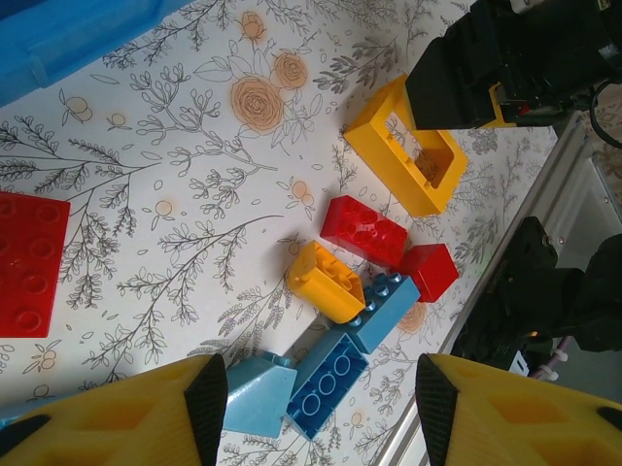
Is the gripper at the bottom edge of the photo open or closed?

The gripper is open, with a gap between its two fingers.

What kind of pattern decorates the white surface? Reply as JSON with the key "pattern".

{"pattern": "flowers and leafy branches"}

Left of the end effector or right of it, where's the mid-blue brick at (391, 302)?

right

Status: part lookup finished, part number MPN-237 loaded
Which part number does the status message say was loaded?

The part number loaded is MPN-237.

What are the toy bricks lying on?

A floral-patterned white surface

